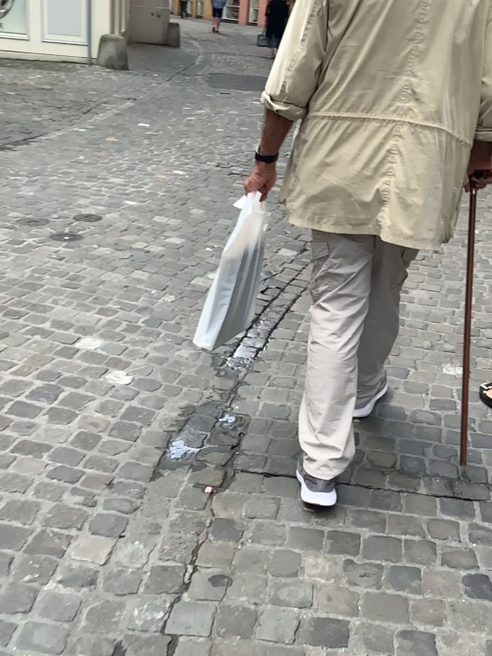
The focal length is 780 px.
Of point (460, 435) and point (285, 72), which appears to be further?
point (460, 435)

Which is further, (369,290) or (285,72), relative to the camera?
(369,290)

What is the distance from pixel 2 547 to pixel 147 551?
35cm

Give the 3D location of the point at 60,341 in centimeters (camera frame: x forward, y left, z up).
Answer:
(299, 70, -5)

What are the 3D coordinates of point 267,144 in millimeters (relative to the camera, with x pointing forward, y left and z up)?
(2008, -56, 477)

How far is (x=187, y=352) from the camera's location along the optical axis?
9.86 feet

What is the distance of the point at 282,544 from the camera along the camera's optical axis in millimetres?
1985

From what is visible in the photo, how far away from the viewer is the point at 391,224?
1.87 metres

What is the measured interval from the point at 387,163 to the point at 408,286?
203cm

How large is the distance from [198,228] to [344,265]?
8.22 ft

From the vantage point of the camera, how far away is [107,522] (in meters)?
2.03

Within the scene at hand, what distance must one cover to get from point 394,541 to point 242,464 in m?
0.53

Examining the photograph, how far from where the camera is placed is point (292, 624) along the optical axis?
5.69ft

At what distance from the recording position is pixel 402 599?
1.81 m

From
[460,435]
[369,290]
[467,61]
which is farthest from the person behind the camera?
[460,435]

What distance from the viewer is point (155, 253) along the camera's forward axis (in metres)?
4.02

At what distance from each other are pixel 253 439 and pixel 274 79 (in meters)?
1.11

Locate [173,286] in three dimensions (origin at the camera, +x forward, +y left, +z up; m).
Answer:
(3.65, 0.34, 0.19)

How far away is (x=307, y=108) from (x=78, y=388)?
4.17ft

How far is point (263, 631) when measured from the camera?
1714 mm

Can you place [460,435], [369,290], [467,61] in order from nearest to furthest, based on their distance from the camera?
1. [467,61]
2. [369,290]
3. [460,435]

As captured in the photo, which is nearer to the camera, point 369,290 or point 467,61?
point 467,61

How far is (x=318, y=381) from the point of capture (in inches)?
82.5
